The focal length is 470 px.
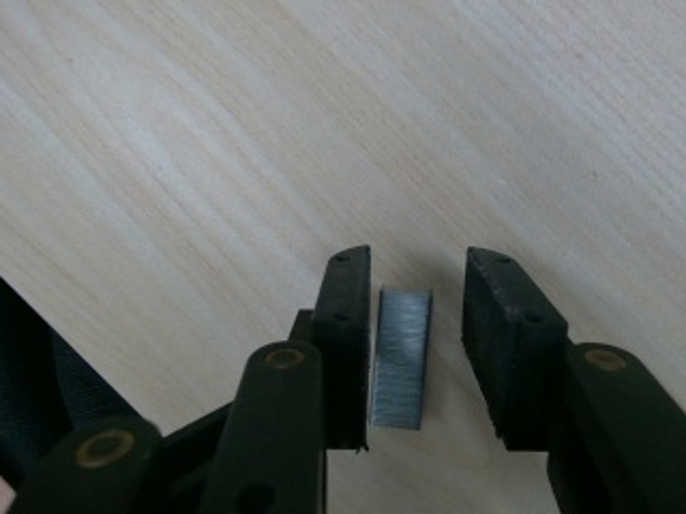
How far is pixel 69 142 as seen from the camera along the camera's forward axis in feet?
0.423

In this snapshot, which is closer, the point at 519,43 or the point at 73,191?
the point at 519,43

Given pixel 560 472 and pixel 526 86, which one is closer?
pixel 560 472

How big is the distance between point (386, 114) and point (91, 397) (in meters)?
0.124

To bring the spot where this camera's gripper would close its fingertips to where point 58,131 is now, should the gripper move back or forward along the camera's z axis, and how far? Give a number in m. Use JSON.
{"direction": "forward", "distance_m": 0.018}

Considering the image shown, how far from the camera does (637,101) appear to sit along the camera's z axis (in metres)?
0.104

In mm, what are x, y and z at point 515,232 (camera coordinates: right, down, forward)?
(43, -6, 112)

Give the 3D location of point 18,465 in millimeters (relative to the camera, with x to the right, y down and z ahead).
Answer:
(-105, 68, 159)

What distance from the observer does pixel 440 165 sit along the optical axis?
4.45 inches

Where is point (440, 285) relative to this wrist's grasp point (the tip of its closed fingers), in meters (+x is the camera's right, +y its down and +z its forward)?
(0.007, -0.001, 0.005)

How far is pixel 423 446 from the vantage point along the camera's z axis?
0.122 meters

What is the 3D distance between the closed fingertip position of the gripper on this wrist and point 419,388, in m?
0.025

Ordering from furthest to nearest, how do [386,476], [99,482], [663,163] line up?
1. [386,476]
2. [663,163]
3. [99,482]

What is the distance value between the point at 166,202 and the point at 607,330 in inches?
4.64

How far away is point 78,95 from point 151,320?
62mm

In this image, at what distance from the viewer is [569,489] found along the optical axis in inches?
2.42

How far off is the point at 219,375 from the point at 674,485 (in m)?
0.109

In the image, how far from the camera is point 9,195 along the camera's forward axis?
134mm

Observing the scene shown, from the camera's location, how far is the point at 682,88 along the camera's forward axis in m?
0.102

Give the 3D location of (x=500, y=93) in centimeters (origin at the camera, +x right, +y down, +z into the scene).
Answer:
(3.8, -3.9, 10.9)

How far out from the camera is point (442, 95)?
0.111 metres

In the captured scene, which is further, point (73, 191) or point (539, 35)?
point (73, 191)

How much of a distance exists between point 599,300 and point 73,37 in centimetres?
15.0

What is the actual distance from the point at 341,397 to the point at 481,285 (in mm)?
31

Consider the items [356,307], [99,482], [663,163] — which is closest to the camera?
[99,482]

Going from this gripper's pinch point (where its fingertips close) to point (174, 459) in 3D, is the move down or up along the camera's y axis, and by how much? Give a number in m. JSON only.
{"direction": "down", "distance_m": 0.020}

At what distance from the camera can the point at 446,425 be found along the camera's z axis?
0.120 meters
